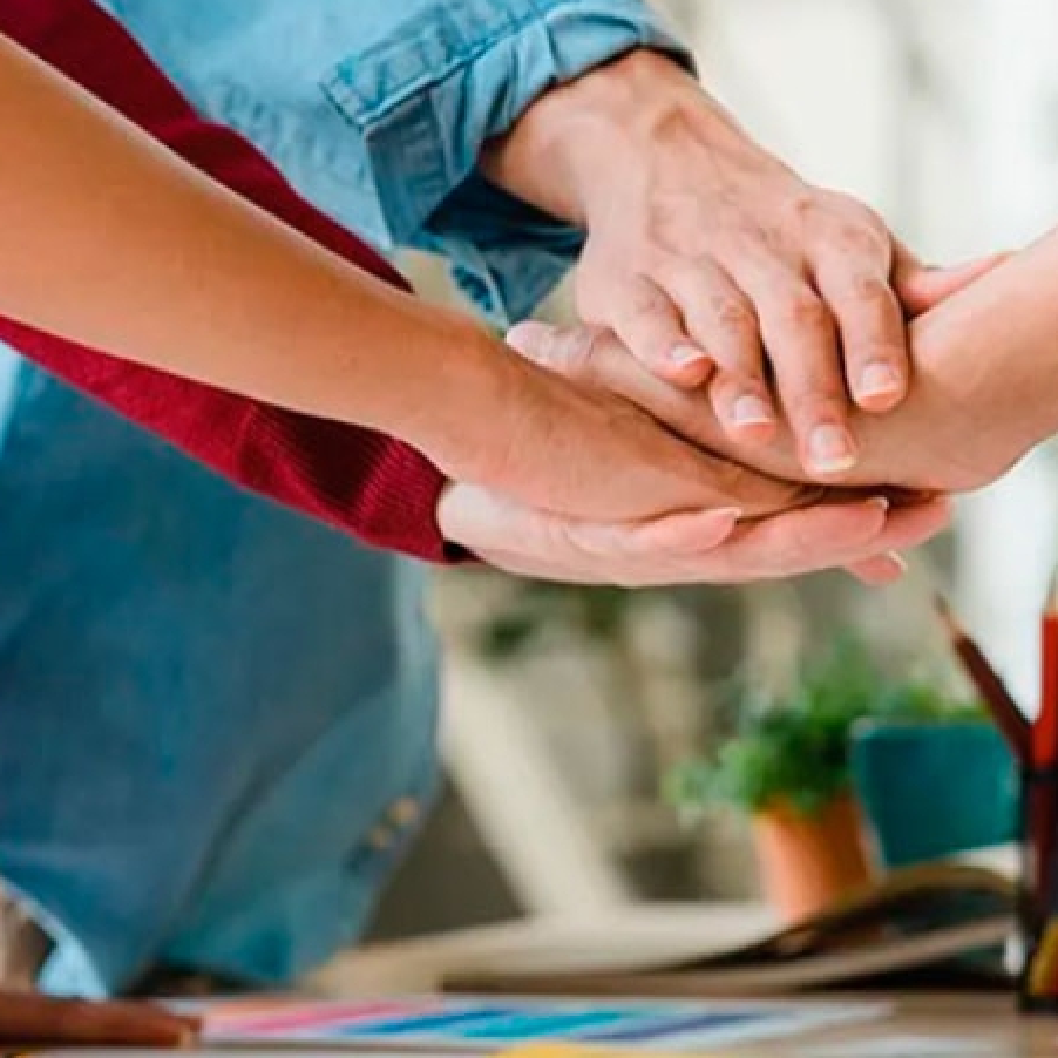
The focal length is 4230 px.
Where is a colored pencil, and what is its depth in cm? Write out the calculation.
Position in the image: (986, 683)
Opposite edges: (934, 594), (1028, 761)
Size in pixels = √((1028 - 934)² + (761 - 594)²) = 192 px
True size ≈ 7.9 cm
Distance from the camera = focal length · true size / size in pixels = 4230 · 7.9 / 192 = 174.0 cm
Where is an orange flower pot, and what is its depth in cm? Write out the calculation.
Position in the image: (810, 857)
Opposite edges: (765, 894), (859, 815)
Size in pixels = √((859 - 765)² + (894 - 815)²) = 123 px
True size ≈ 6.0 cm
Distance from the camera = focal length · true size / size in pixels = 4230 · 6.0 / 123 = 206.3 cm
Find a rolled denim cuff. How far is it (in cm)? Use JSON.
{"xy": [479, 104], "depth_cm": 158.8}
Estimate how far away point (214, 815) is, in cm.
180.2
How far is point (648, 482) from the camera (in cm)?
148.4
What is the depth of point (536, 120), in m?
1.594
